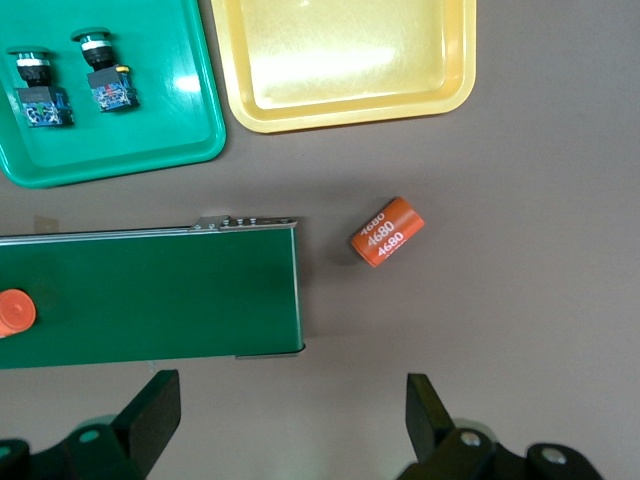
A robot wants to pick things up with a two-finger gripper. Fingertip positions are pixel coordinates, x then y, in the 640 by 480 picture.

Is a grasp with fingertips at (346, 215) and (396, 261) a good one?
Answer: Yes

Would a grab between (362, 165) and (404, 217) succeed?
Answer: No

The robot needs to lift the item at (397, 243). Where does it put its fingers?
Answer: [[361, 205], [402, 254]]

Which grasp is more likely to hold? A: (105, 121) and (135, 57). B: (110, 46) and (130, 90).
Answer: A

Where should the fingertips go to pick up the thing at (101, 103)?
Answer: [[83, 79], [145, 71]]

